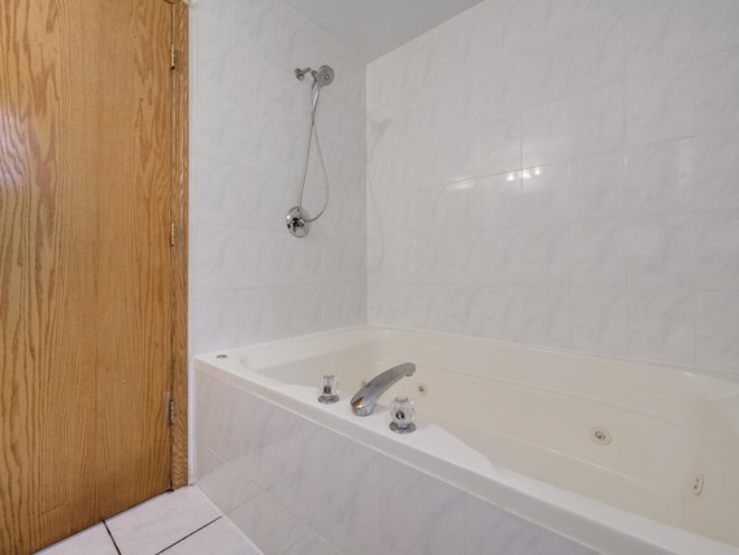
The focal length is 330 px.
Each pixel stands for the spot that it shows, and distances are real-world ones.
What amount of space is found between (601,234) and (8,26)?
6.52 feet

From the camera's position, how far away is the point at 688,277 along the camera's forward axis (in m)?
1.15

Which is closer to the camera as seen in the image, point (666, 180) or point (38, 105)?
point (38, 105)

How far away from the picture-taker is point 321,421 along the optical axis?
0.79 metres

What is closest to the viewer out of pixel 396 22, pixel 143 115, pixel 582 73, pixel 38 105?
pixel 38 105

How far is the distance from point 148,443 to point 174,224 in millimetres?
793

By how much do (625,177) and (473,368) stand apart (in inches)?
37.2

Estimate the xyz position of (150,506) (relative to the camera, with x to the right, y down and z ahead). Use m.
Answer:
(-0.76, 0.79, 1.10)

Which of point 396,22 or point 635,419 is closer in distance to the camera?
point 635,419

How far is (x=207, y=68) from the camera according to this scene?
125cm

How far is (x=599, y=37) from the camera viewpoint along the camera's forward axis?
4.24 ft

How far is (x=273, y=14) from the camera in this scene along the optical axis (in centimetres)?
147

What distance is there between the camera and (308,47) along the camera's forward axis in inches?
64.1

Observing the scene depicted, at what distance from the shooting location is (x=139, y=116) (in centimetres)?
110

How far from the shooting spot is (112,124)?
1041mm

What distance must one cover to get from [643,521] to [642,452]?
2.77ft

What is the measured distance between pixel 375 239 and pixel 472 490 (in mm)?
1506

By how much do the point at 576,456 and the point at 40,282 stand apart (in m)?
1.82

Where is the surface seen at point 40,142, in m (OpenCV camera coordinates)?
(-0.95, -0.39, 0.90)

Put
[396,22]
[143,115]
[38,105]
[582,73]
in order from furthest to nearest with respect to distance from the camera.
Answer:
[396,22]
[582,73]
[143,115]
[38,105]

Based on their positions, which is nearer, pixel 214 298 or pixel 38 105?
pixel 38 105

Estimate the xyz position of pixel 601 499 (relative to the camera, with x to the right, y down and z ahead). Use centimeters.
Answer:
(72, 69, 106)

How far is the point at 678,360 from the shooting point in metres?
1.17
